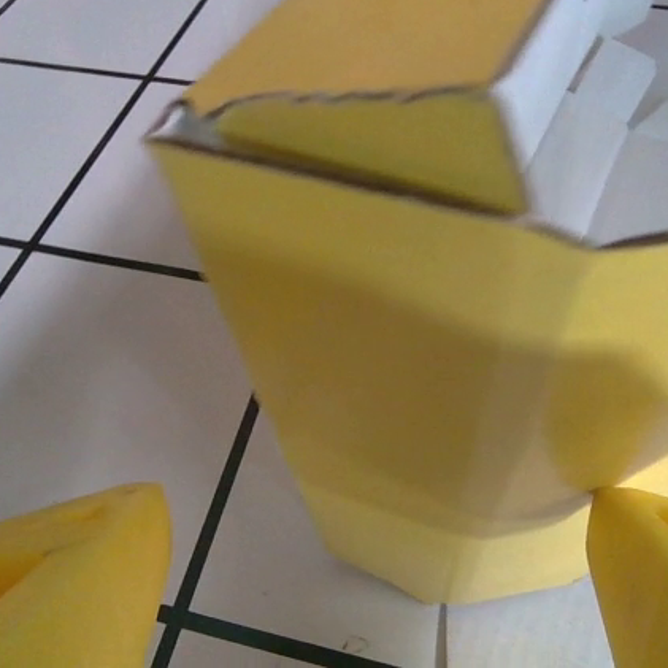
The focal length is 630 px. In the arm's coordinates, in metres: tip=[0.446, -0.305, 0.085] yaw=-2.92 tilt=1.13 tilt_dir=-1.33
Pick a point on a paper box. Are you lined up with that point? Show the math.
Paper box: at (375, 216)
Spot straight below the gripper: (390, 619)
Offset right in the picture: about 0.002 m
Offset up in the picture: about 0.006 m
Picture right, in the arm's axes = (cos(yaw), sin(yaw)) = (cos(-2.92), sin(-2.92)) = (-0.976, -0.220)
Picture up, in the arm's axes = (-sin(yaw), cos(yaw)) = (0.220, -0.976)
Move = offset right * picture right + offset up * picture up = 0.002 * (-0.976, -0.220) + 0.006 * (0.220, -0.976) = (-0.001, -0.006) m
New position = tip + move = (0.446, -0.305) + (-0.001, -0.006) = (0.445, -0.311) m
Length of the move = sqrt((-0.001)^2 + (-0.006)^2) = 0.006 m
Lined up (within 0.02 m)? 0.006 < 0.02, so yes
